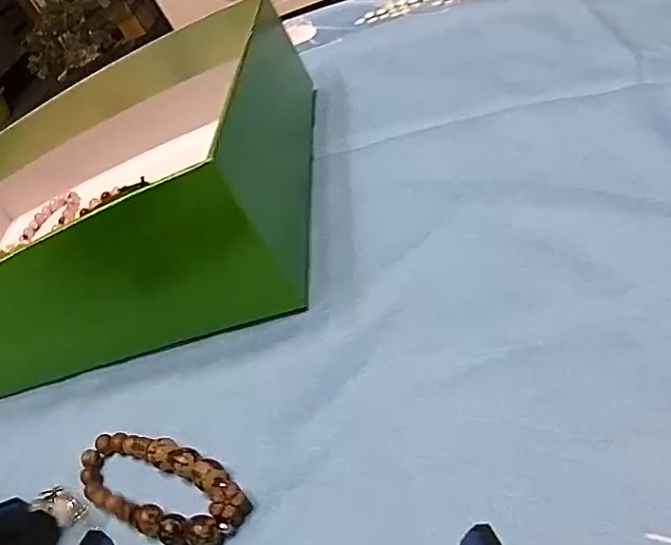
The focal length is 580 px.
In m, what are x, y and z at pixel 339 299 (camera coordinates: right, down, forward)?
(0.002, 0.010, 0.221)

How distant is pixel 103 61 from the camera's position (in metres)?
1.762

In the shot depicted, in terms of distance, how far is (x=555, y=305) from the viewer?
18.4 centimetres

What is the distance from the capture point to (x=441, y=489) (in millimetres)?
153

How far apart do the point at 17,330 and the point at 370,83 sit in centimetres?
24.3

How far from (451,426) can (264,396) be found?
0.069m

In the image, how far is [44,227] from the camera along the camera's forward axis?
391 mm

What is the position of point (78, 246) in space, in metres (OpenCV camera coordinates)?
(-0.092, -0.012, 0.198)

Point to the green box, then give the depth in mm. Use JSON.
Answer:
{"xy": [113, 299], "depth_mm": 216}

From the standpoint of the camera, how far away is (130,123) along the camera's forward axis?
0.381m

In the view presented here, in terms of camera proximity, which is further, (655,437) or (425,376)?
(425,376)

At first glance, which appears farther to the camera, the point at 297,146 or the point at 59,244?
the point at 297,146

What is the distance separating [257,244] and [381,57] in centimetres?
22.5

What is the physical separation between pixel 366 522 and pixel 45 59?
2.111m

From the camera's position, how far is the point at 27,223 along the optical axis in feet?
1.347

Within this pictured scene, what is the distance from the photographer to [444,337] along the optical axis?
7.49 inches

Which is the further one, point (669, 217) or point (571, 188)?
point (571, 188)

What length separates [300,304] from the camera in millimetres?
222
